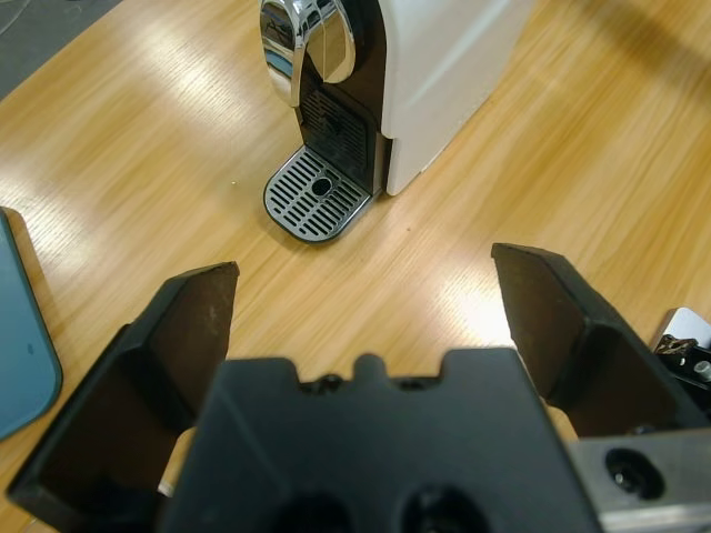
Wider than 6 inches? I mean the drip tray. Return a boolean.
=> false
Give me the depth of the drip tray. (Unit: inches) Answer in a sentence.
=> Its depth is about 12.0 inches.
